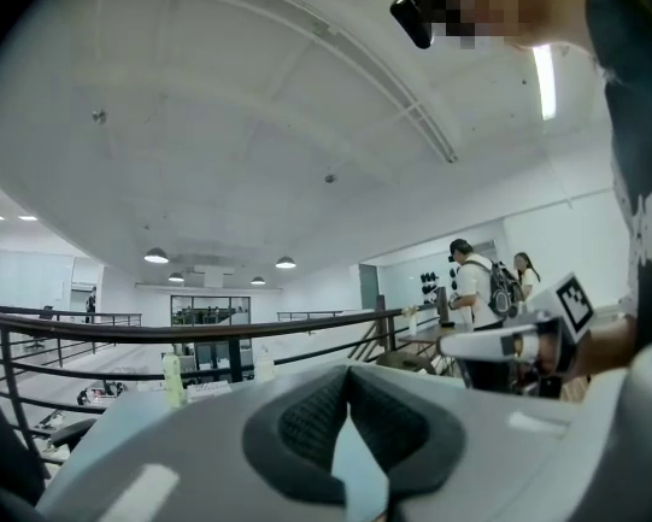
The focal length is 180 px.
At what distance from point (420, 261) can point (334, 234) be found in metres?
2.67

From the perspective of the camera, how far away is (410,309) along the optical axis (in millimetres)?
1701

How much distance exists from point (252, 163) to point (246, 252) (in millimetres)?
4006

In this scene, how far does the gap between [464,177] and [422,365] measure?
10.325 feet

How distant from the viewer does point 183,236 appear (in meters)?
5.07

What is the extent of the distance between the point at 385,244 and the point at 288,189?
2420 millimetres

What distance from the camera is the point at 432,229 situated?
9.976 feet

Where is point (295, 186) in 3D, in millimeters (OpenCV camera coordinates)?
(-657, -1605, 3809)

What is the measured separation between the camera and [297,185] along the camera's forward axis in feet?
12.37

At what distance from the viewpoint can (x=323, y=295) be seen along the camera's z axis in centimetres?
559.1

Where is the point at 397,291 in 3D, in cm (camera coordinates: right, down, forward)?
(228.2, 95.7, 551.7)

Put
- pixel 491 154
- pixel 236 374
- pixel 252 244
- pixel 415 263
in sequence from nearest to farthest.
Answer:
1. pixel 236 374
2. pixel 491 154
3. pixel 415 263
4. pixel 252 244

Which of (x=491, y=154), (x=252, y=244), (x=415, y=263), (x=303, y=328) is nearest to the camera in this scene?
(x=303, y=328)

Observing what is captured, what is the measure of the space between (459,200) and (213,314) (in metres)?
7.47

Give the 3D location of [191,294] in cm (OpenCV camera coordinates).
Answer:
(-470.5, 108.0, 558.5)

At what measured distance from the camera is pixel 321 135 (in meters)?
2.57

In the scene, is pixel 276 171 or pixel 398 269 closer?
pixel 276 171

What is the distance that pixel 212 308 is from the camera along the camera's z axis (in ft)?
18.94

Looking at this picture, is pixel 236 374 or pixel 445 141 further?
pixel 445 141

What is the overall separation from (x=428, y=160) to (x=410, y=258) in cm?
298.8

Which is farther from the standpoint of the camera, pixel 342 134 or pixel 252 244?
pixel 252 244

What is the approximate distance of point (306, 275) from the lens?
610.0cm

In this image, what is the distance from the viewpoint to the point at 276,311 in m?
6.00
